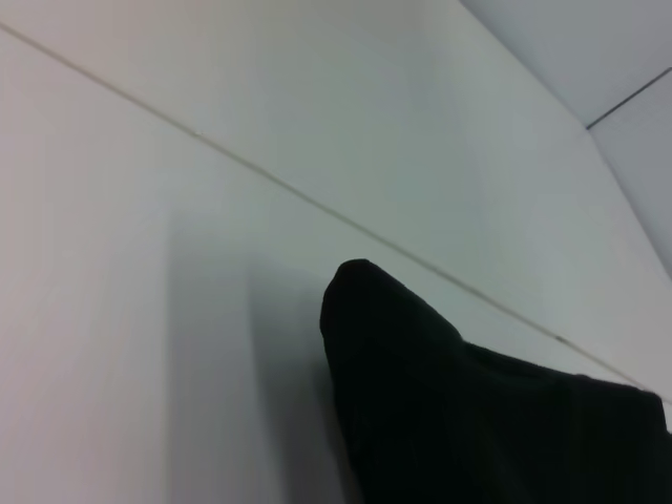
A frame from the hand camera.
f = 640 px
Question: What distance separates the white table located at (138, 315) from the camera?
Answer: 20.8 centimetres.

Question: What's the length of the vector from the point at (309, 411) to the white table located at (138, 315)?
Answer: Looks like 7.4 centimetres.

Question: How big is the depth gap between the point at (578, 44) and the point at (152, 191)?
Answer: About 68.3 centimetres.

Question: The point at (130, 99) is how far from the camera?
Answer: That's 26.9 centimetres.

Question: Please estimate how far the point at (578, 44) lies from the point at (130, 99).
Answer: Best guess: 82.9 centimetres.

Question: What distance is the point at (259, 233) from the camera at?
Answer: 27.9 centimetres, roughly.

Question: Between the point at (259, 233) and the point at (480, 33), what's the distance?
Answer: Somewhere around 68.8 centimetres.

